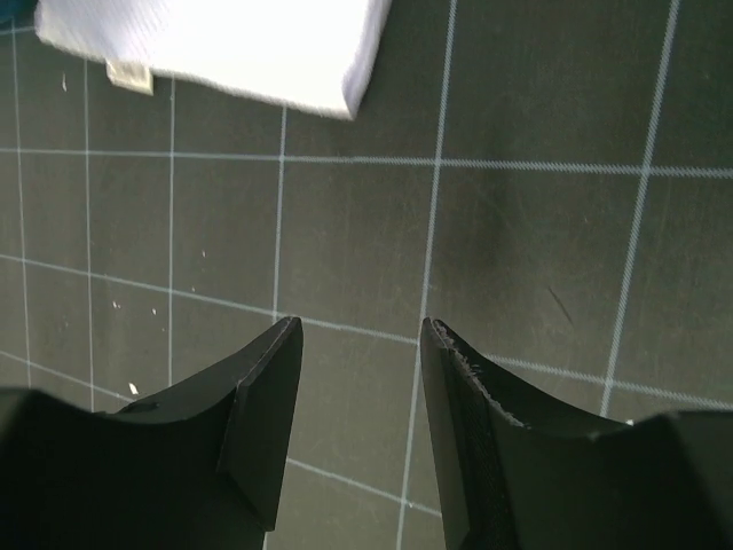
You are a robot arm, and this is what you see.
Input: What's the distance to the point at column 103, row 328 from the camera position? (Unit: centimeters) Answer in JSON.
Output: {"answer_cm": 40.5}
Input: What's the distance to the point at column 363, row 424 from the camera position? (Unit: centimeters) Answer in JSON.
Output: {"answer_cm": 29.9}
Input: What's the distance to the point at column 400, row 238 from the camera position? (Unit: centimeters) Answer in JSON.
Output: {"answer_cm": 27.3}
Input: What's the distance to the point at column 244, row 478 from the camera position? (Unit: centimeters) Answer in JSON.
Output: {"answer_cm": 8.2}
